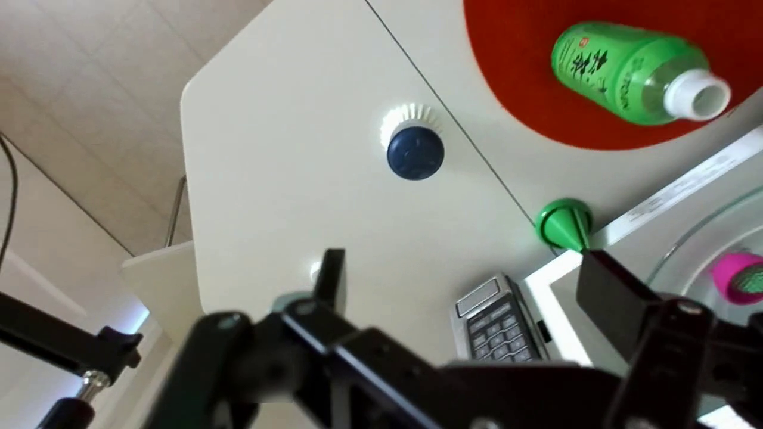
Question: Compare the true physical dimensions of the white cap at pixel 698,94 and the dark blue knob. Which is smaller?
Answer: white cap

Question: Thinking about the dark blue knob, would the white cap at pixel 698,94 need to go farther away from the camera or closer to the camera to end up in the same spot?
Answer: farther

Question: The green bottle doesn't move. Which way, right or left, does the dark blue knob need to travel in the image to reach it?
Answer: right

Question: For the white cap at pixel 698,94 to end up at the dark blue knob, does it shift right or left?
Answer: left

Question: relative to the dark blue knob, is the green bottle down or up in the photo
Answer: up

